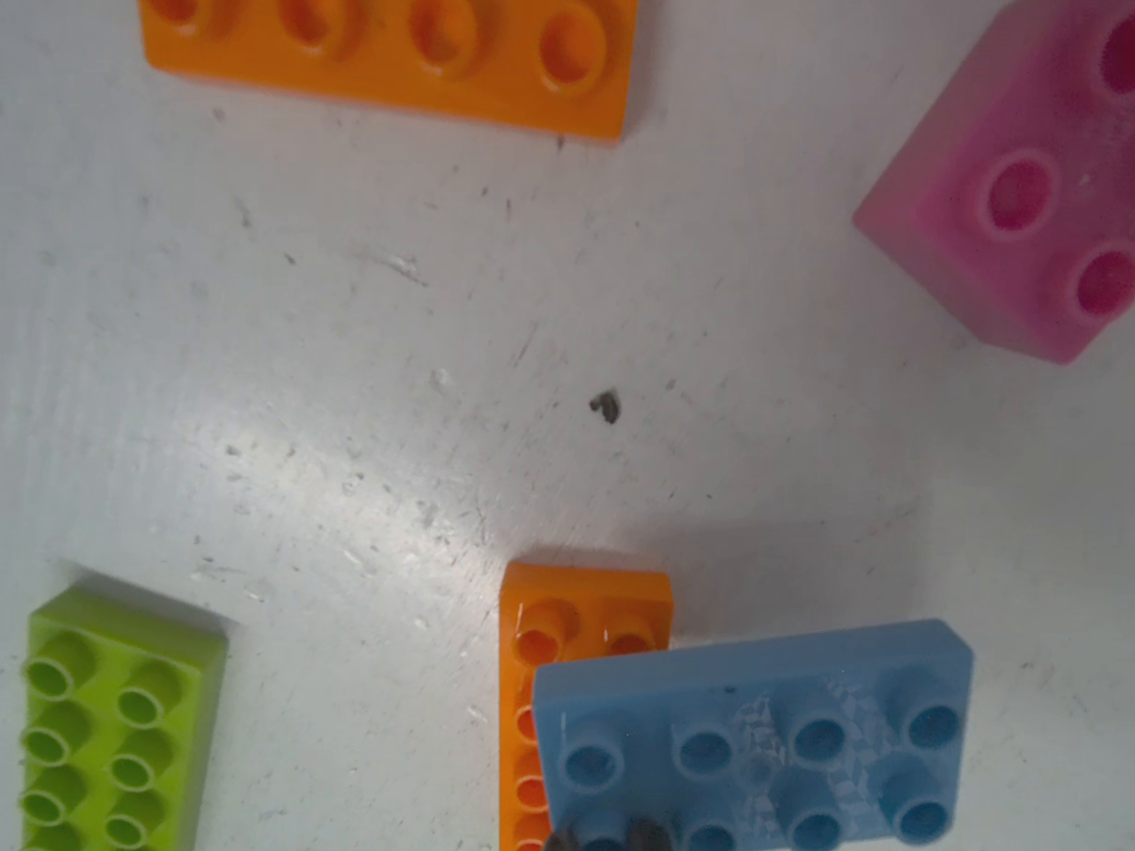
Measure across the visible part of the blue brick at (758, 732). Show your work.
Physical span ≈ 3.3 cm
Edge pixels: (748, 643), (772, 848)
Span in the image = sqrt((772 - 748)^2 + (848 - 643)^2) = 206 px
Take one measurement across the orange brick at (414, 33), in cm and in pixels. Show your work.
Physical span ≈ 6.5 cm
Edge pixels: (143, 33), (634, 33)
Span in the image = 634 - 143 = 491 px
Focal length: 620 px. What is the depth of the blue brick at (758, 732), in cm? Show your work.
Distance = focal length * physical span / span in the image = 620 * 3.3 / 206 = 9.9 cm
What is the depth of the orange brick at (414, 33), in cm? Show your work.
Distance = focal length * physical span / span in the image = 620 * 6.5 / 491 = 8.2 cm
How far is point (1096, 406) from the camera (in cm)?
10.8
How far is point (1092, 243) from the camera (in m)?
0.08
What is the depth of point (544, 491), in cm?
11.5
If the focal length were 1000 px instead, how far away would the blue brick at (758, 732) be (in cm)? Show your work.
Distance = focal length * physical span / span in the image = 1000 * 3.3 / 206 = 16.0 cm
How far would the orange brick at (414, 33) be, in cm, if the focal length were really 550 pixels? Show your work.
Distance = focal length * physical span / span in the image = 550 * 6.5 / 491 = 7.3 cm
